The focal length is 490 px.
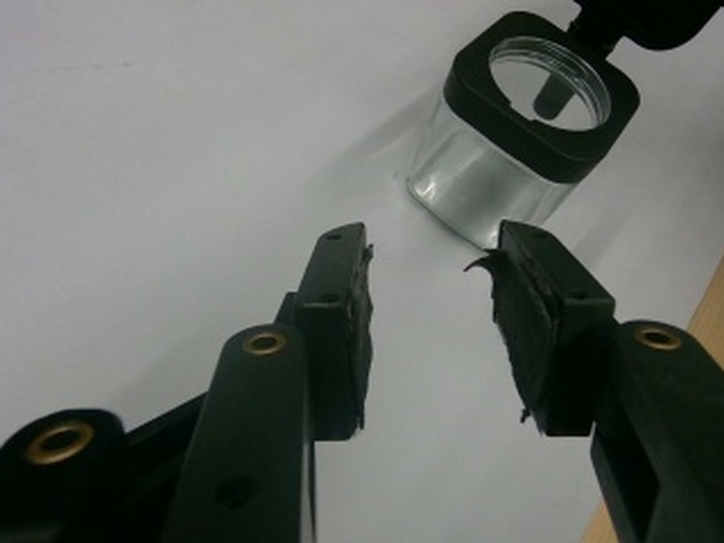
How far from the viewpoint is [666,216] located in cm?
30.3

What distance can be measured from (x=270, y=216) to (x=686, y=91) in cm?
35.5

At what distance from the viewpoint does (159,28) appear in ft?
0.948

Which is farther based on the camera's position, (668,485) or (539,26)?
(539,26)

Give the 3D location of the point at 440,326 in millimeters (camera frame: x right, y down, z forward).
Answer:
(38, 27, 234)

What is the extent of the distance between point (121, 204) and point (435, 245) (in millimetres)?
151

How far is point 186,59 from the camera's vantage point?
0.925ft

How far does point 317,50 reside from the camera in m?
0.307

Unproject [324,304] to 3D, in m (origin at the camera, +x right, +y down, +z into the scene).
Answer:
(-0.006, 0.005, 0.080)

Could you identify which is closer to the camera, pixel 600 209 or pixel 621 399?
pixel 621 399

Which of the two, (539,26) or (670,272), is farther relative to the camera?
(670,272)

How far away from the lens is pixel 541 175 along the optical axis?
0.637 ft

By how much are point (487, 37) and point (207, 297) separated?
16.5cm

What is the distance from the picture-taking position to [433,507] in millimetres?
195

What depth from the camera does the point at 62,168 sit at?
235 mm

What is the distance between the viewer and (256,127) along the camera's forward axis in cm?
26.9

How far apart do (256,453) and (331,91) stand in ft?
0.881

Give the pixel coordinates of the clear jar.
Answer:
(507, 145)
